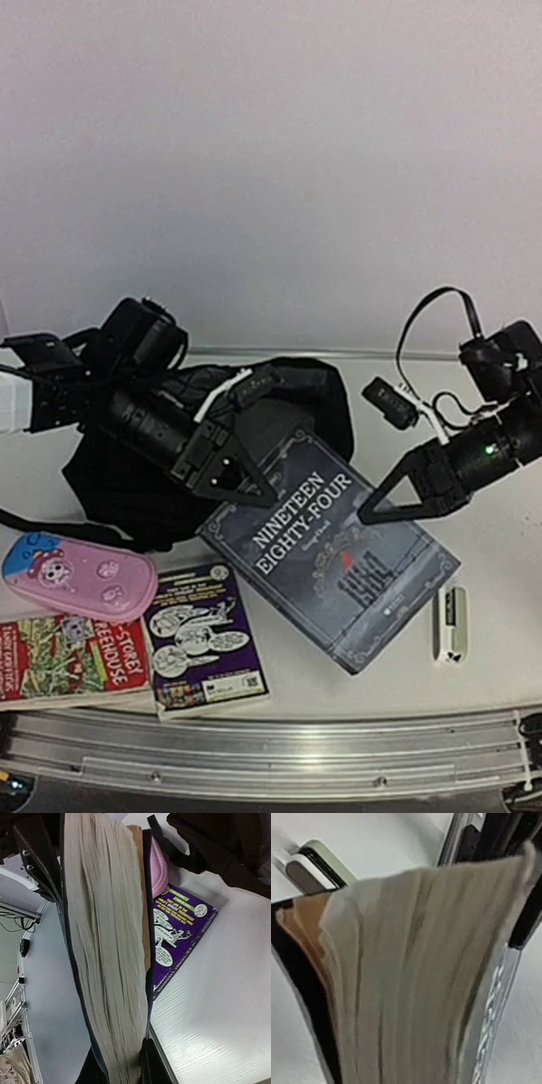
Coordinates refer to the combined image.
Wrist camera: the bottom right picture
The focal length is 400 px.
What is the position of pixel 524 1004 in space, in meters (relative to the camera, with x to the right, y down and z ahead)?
(0.176, 0.084, 0.573)

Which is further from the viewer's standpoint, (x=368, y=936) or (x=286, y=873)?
(x=286, y=873)

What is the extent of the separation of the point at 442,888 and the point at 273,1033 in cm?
28.8

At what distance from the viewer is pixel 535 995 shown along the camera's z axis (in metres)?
0.608

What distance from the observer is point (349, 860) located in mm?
421

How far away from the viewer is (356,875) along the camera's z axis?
0.421m

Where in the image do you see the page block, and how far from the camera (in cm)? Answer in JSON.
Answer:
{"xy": [411, 1034], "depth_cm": 5.3}

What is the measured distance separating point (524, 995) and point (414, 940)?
22.25 inches

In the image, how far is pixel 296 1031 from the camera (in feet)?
1.057

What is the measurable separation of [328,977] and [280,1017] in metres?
0.282

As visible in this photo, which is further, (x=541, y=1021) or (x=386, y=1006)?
(x=541, y=1021)

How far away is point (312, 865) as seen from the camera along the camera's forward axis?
1.141 ft

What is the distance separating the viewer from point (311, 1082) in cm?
31.7

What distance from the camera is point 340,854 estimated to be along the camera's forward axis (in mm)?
413

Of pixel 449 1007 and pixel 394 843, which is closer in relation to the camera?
pixel 449 1007

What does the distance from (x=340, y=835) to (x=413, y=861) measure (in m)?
0.114

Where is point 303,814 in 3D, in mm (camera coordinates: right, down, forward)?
(-109, -140, 390)

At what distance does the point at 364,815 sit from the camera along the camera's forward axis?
457 mm
